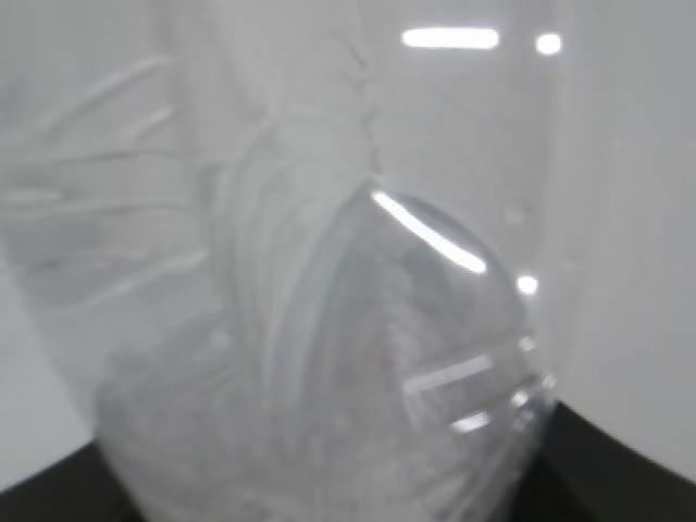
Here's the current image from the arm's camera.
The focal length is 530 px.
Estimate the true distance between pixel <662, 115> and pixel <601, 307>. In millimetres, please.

approximately 114 mm

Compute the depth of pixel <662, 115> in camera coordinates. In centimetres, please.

approximately 30 cm

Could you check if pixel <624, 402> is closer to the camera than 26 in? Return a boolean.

true

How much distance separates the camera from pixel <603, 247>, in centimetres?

approximately 29 cm

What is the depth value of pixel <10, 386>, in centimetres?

approximately 31 cm

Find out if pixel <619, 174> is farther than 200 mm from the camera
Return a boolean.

true

